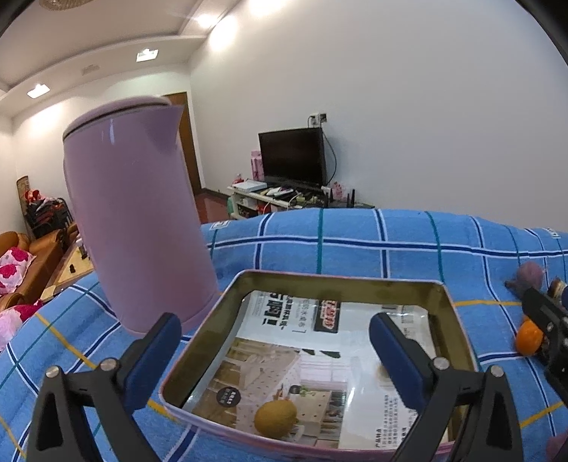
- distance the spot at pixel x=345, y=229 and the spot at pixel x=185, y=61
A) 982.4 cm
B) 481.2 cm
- B) 481.2 cm
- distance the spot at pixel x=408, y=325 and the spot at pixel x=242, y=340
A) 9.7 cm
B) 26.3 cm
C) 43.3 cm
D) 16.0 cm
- D) 16.0 cm
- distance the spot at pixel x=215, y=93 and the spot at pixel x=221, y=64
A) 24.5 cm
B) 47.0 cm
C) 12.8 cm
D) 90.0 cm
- B) 47.0 cm
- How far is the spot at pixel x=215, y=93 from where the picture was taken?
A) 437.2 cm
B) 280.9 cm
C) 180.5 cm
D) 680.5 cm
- B) 280.9 cm
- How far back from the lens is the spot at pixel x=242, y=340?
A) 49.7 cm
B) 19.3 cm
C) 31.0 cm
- B) 19.3 cm
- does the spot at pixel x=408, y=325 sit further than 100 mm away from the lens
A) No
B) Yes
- B) Yes
